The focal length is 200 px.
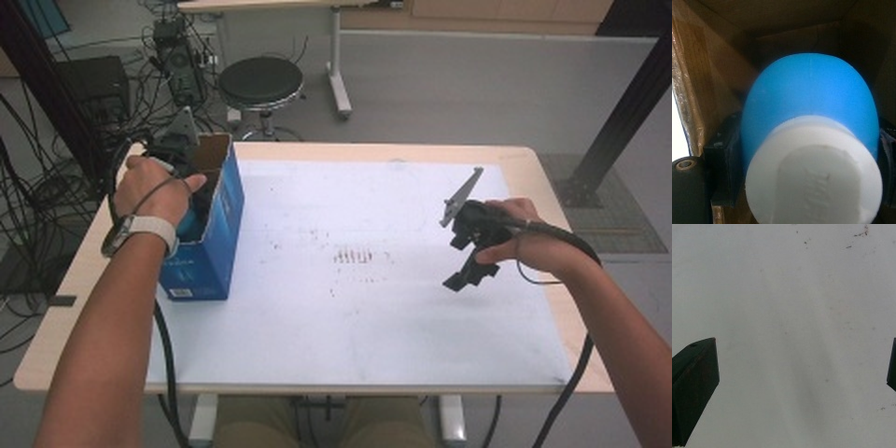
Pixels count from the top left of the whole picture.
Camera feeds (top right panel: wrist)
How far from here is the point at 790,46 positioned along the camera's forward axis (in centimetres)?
23.1

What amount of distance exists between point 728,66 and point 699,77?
4.0cm

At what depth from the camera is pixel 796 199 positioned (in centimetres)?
5.7

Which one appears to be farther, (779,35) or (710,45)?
(779,35)

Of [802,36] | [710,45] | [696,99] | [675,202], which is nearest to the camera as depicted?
[675,202]

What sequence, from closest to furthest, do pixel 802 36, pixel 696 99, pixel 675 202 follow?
pixel 675 202 → pixel 696 99 → pixel 802 36

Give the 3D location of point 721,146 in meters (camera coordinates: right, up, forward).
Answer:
(-0.021, -0.012, 0.069)

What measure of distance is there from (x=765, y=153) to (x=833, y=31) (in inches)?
7.95

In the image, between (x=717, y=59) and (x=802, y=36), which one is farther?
(x=802, y=36)

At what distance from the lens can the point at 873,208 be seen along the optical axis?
0.189ft

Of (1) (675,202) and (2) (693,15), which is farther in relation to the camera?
(2) (693,15)

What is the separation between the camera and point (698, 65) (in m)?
0.088

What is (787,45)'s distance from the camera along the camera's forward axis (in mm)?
231

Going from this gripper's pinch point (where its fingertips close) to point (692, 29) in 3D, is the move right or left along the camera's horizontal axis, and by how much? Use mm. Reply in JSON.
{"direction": "left", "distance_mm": 48}

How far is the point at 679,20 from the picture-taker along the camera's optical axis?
7.7cm

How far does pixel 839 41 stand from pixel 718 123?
0.595 ft

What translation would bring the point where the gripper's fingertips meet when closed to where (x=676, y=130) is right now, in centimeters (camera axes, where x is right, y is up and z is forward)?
(-15.2, -1.6, 15.3)

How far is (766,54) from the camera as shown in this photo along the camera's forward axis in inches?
9.25

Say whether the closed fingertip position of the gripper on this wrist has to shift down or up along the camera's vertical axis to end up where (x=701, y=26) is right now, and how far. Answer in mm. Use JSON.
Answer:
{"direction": "up", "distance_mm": 48}

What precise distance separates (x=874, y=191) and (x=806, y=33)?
20.2 cm

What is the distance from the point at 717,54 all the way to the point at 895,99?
3.56 inches

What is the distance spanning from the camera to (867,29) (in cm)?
12.1

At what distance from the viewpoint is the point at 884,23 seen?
109 mm

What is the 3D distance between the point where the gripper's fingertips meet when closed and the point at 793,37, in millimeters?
147

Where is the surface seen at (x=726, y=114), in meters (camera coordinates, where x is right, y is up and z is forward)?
(-0.027, -0.001, 0.094)

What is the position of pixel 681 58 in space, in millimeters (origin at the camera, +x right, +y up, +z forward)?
(-39, 20, 76)
